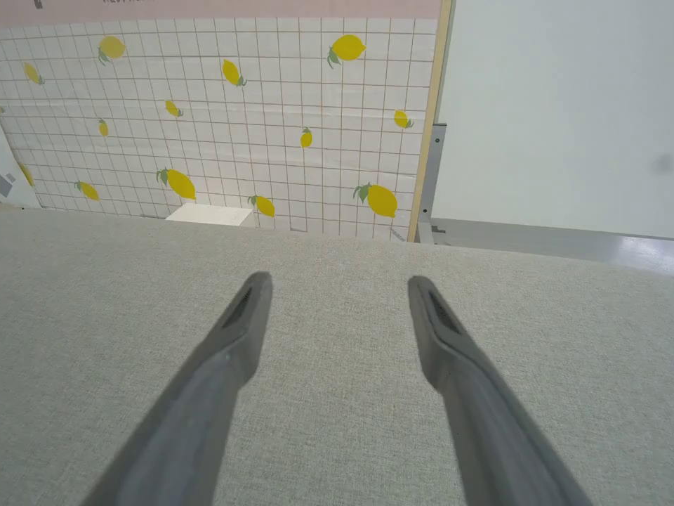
Operator: What's farther from the viewpoint: the surface at (x=20, y=310) or the surface at (x=42, y=53)?
Options: the surface at (x=42, y=53) | the surface at (x=20, y=310)
Robot: the surface at (x=42, y=53)
Operator: Report the depth value at the surface at (x=38, y=466).
Options: 14.9 inches | 8.0 inches
Robot: 8.0 inches
Operator: Can you tell how far the surface at (x=60, y=202) is from the camera?
Options: 72.2 inches | 43.7 inches
Robot: 43.7 inches
Operator: What distance separates the surface at (x=501, y=422) from the camera?
Options: 3.5 inches | 2.5 inches | 5.0 inches | 1.8 inches
Robot: 2.5 inches
Operator: Are the camera and the surface at (x=402, y=225) separated by more than 21 inches?
Options: Yes | No
Robot: Yes
